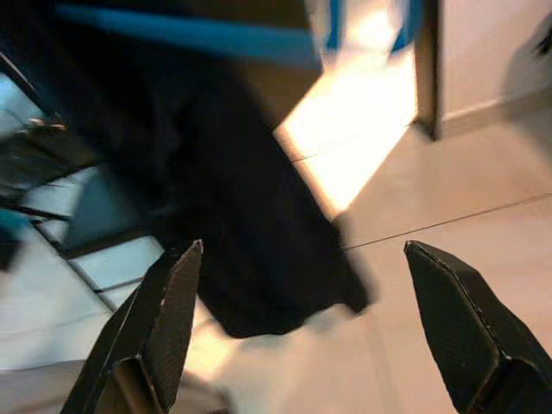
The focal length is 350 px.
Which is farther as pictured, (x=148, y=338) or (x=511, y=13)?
(x=511, y=13)

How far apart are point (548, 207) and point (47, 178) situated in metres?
1.246

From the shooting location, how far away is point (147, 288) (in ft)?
0.273

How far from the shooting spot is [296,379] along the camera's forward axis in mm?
845

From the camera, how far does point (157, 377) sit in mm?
74

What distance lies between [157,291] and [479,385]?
74 mm

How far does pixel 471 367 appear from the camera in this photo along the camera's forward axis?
0.077m

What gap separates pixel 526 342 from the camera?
0.226 feet

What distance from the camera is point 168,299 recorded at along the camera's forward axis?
0.266 feet

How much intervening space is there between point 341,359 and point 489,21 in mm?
944

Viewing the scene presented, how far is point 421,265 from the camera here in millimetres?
104

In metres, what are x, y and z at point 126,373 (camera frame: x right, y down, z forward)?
(-0.029, 0.033, 0.068)

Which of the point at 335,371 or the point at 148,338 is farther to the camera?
the point at 335,371

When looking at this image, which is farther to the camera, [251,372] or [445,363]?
[251,372]

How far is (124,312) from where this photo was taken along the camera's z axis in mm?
78

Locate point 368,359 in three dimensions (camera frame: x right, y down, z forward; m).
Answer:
(0.220, 0.370, 0.824)

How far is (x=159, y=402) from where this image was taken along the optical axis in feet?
0.248

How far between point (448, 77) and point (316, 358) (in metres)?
0.861

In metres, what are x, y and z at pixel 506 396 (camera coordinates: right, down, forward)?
(0.046, 0.039, 0.070)

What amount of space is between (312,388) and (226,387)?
0.733ft

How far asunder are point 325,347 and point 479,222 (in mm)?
515
